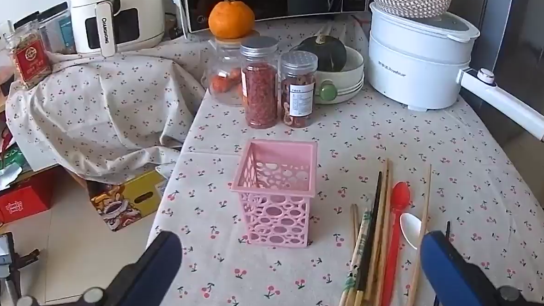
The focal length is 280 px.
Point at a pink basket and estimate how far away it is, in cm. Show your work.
Pixel: (274, 177)
Endpoints: (270, 246), (275, 141)
Span in pixels = sqrt((275 - 270)^2 + (246 - 141)^2) = 105 px
Physical span ≈ 12.1 cm
Depth = focal length * physical span / span in pixels = 280 * 12.1 / 105 = 32.3 cm
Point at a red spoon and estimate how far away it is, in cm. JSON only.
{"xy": [400, 194], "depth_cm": 37.1}
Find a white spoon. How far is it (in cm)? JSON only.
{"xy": [410, 225], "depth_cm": 33.8}
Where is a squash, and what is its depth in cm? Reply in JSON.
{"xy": [231, 19], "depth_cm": 43.8}
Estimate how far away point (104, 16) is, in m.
0.411
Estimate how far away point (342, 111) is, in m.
0.528
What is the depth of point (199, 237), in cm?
32.2
